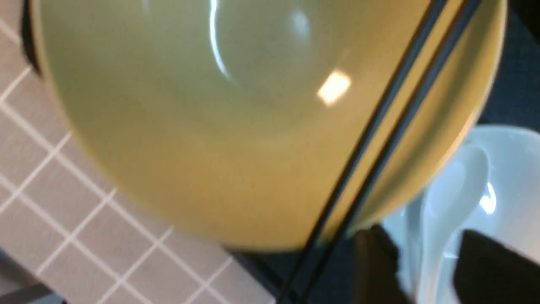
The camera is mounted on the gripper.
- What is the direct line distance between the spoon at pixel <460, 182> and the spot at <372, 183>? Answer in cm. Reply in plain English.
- As the crow flies, the spoon at pixel <460, 182> to the spot at <372, 183> is 9.2 cm.
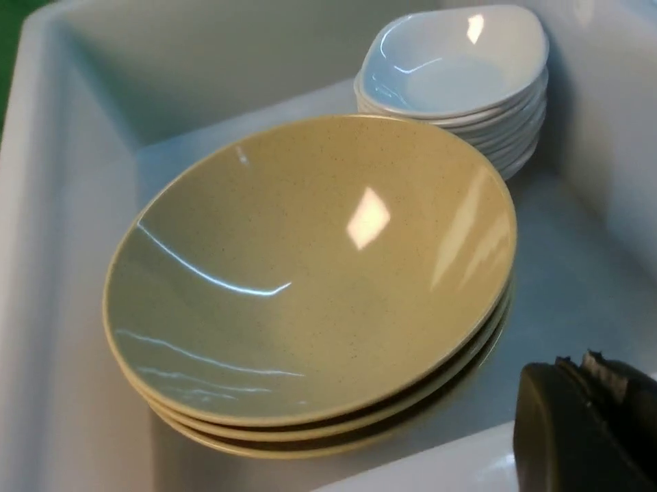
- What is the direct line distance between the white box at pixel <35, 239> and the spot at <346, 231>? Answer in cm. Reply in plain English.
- As the crow flies, the white box at pixel <35, 239> to the spot at <346, 231> is 18.4 cm.
